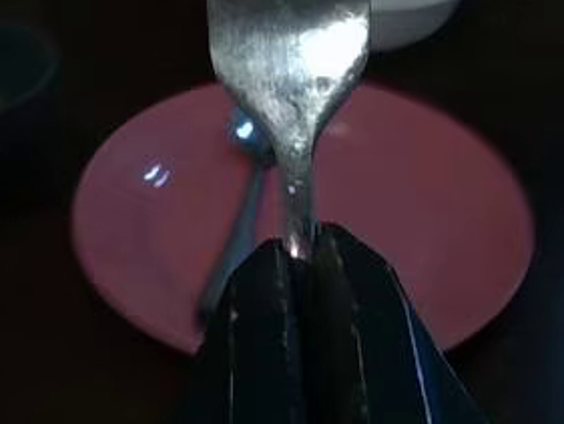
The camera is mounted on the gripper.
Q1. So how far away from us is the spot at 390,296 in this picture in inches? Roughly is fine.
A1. That's 3 inches.

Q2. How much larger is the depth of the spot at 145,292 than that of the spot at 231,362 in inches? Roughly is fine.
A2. 10 inches behind.

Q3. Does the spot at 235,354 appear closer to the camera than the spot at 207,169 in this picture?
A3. yep

